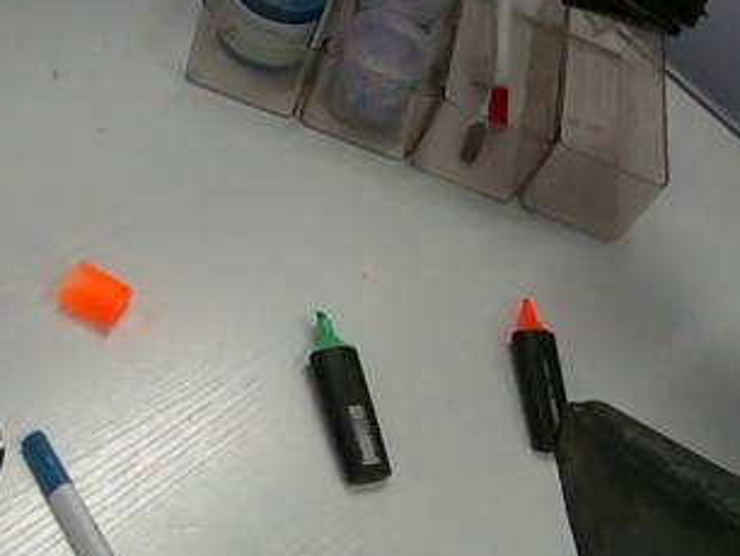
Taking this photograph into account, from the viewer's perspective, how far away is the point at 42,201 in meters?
0.513

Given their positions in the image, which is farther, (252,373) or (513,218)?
(513,218)

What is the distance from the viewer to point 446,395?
52.9cm

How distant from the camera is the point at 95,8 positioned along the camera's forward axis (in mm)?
621

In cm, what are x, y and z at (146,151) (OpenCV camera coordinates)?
(-13.4, -7.5, 56.1)

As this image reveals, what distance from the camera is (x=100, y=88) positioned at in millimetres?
579

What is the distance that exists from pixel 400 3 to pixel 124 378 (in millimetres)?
330

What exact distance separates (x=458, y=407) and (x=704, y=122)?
0.393 metres

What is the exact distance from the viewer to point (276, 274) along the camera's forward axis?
53.8 centimetres

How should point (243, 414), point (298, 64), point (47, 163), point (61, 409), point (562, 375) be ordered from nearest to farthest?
point (61, 409)
point (243, 414)
point (47, 163)
point (562, 375)
point (298, 64)

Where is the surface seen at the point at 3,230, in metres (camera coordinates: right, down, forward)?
(-0.195, -0.025, 0.493)

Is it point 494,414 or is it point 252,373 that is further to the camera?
point 494,414

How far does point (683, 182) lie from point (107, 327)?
45.2 centimetres

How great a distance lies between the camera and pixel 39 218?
506 millimetres

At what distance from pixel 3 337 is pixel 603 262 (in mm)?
384

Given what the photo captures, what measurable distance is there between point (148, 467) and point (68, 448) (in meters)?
0.038

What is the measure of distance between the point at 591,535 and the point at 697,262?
57.3cm

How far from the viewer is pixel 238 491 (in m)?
0.450

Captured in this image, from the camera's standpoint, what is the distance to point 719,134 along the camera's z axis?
782 millimetres

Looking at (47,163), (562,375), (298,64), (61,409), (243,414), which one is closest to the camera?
(61,409)

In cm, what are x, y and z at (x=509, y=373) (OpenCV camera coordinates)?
(8.0, 5.6, 55.4)

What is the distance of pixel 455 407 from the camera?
1.725ft

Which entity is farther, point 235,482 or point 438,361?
point 438,361
